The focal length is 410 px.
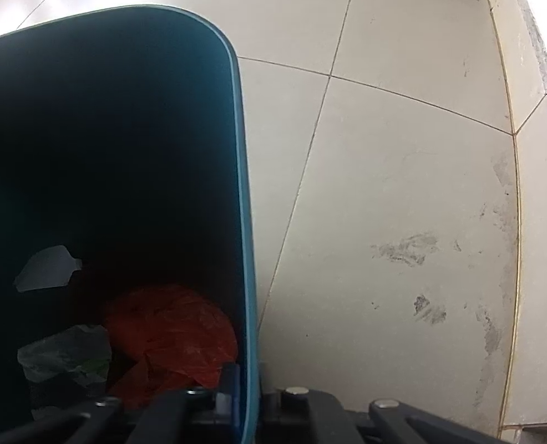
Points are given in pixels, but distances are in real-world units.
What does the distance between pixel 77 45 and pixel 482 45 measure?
0.664 m

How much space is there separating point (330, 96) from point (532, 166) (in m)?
0.272

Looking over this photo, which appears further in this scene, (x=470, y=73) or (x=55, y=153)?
(x=470, y=73)

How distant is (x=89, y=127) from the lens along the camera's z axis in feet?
0.711

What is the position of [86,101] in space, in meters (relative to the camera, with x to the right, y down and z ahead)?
(-0.096, -0.066, 0.197)

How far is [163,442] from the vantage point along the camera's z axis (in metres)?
0.068

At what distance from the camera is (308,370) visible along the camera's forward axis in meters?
0.370

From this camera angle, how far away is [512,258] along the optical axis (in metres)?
0.427

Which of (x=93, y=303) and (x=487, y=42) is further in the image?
(x=487, y=42)

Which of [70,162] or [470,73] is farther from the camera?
[470,73]

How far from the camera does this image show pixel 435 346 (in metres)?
0.382

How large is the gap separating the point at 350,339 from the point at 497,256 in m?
0.204

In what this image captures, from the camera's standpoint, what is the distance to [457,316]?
0.396 metres

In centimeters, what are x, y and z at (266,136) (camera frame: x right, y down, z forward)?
(-0.8, -10.3, 49.1)

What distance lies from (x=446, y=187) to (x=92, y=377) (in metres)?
0.430

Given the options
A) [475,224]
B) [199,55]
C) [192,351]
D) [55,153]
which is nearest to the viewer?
[199,55]

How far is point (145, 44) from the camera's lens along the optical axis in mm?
166

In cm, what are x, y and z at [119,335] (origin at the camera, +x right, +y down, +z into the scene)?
(-13.5, 9.7, 33.6)

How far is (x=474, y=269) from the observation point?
0.420m

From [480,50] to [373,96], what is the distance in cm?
26.1

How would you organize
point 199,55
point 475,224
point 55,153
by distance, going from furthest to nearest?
point 475,224 > point 55,153 > point 199,55

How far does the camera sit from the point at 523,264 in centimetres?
41.2

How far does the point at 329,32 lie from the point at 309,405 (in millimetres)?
606
